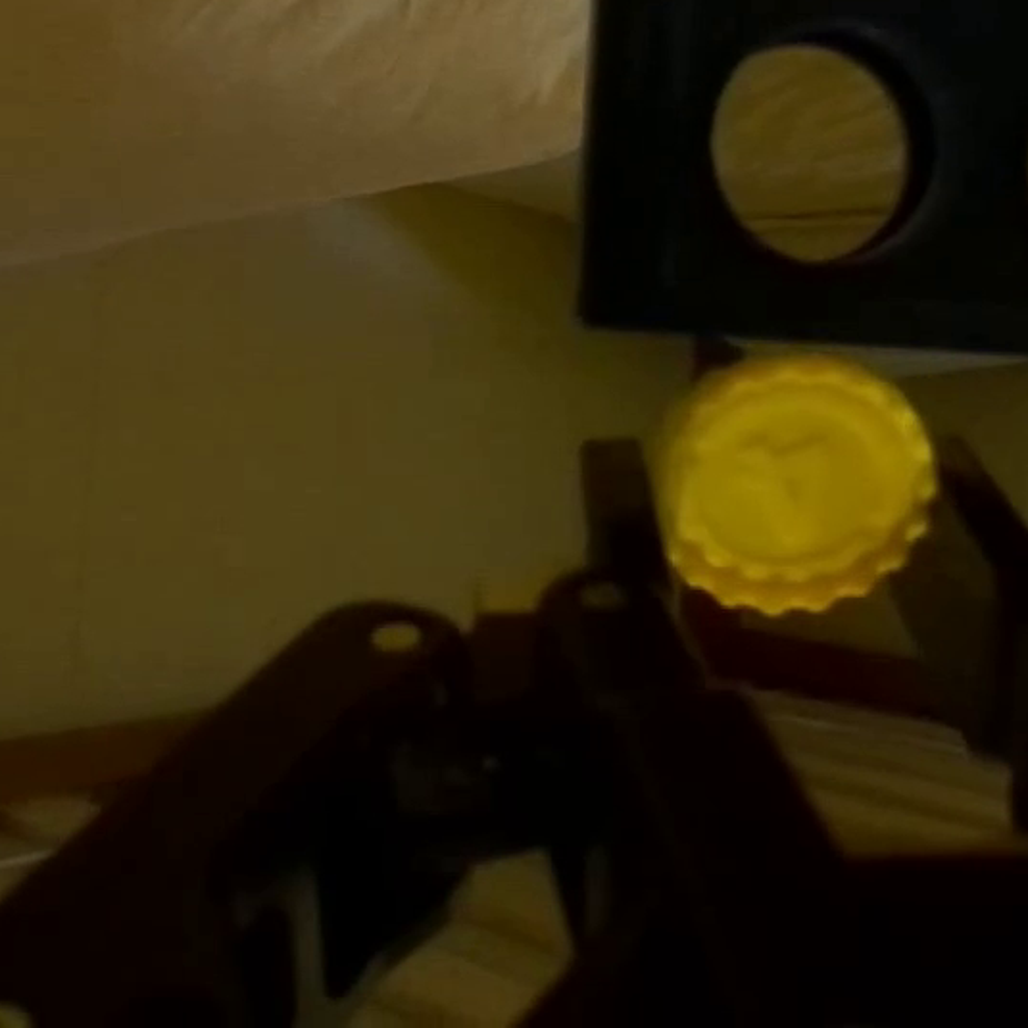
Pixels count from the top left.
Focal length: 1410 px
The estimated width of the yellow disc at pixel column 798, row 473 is 30 millimeters.
